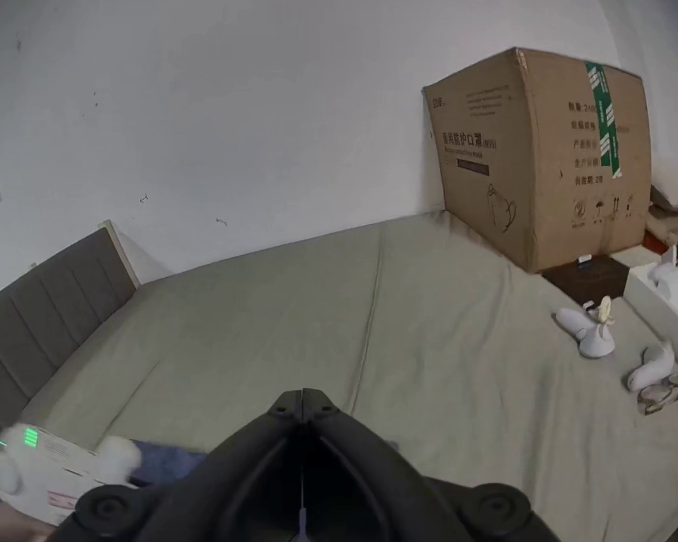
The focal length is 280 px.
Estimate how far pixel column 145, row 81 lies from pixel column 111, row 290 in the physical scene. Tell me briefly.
Pixel column 111, row 290 and pixel column 145, row 81 sit about 95.9 centimetres from each other.
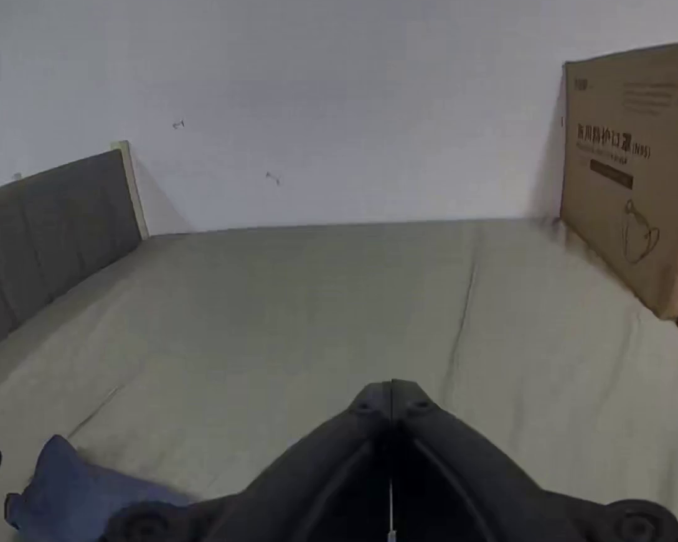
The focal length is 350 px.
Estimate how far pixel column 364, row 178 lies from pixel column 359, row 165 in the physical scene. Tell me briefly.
Pixel column 359, row 165 and pixel column 364, row 178 sit about 4.4 centimetres from each other.
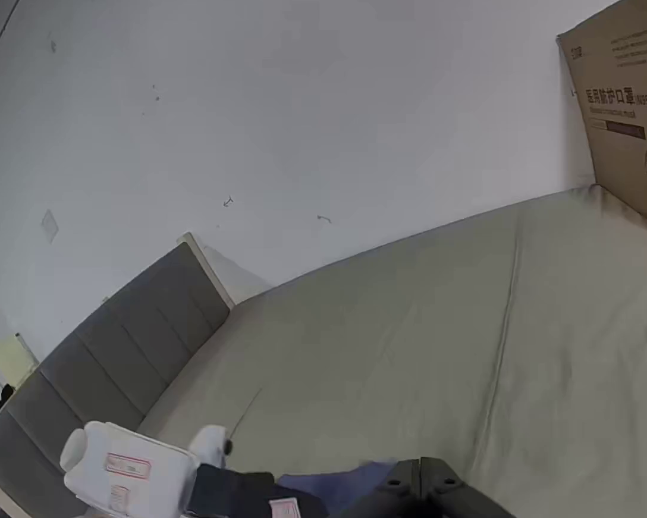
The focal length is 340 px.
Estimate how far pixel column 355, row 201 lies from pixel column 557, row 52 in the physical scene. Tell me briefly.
Pixel column 557, row 52 and pixel column 355, row 201 sit about 83.6 centimetres from each other.
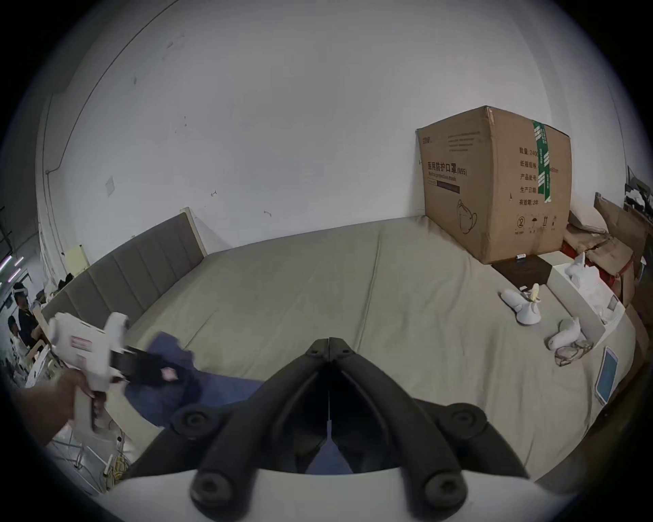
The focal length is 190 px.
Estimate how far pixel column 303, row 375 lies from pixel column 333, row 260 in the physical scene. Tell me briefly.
Pixel column 333, row 260 and pixel column 303, row 375 sit about 67.3 centimetres from each other.
